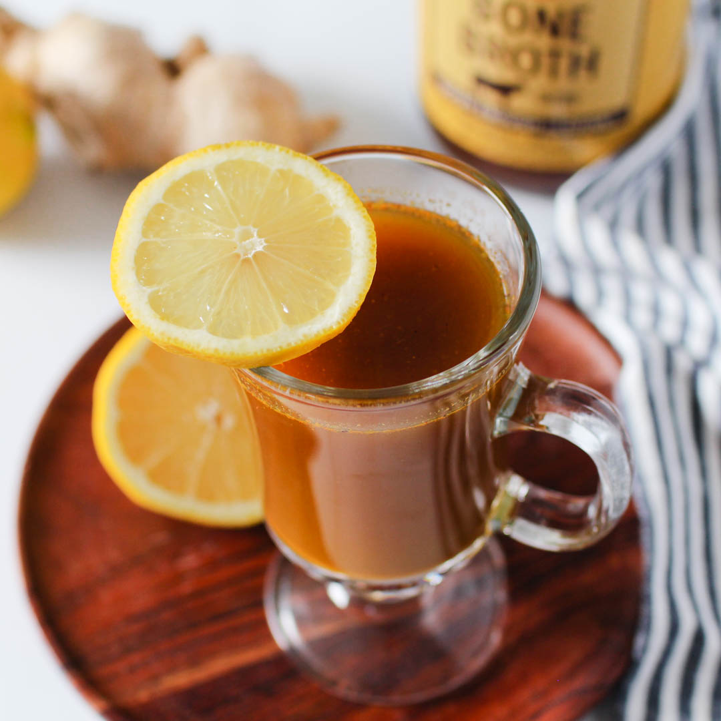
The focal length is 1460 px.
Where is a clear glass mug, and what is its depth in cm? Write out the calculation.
Position in the image: (421, 475)
Opposite edges: (369, 700), (486, 177)
Apparent size = √((486 - 369)² + (700 - 177)²) = 536 px
Actual size ≈ 13.9 cm
Distance = focal length · actual size / apparent size = 1460 · 13.9 / 536 = 37.9 cm
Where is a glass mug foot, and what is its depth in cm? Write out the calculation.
Position in the image: (389, 629)
Opposite edges: (272, 633), (502, 624)
Apparent size = √((502 - 272)² + (633 - 624)²) = 230 px
Actual size ≈ 6.9 cm
Distance = focal length · actual size / apparent size = 1460 · 6.9 / 230 = 43.8 cm
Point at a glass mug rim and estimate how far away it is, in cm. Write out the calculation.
Position in the image: (483, 352)
Opposite edges: (368, 400), (496, 183)
Apparent size = √((496 - 368)² + (400 - 183)²) = 252 px
Actual size ≈ 5.8 cm
Distance = focal length · actual size / apparent size = 1460 · 5.8 / 252 = 33.6 cm
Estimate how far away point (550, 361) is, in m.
0.484
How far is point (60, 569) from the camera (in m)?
0.439
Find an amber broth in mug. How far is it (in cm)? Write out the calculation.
Position in the image: (402, 465)
Opposite edges: (350, 575), (444, 219)
Apparent size = √((444 - 350)² + (575 - 219)²) = 368 px
Actual size ≈ 9.3 cm
Distance = focal length · actual size / apparent size = 1460 · 9.3 / 368 = 36.9 cm
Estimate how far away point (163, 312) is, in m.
0.323
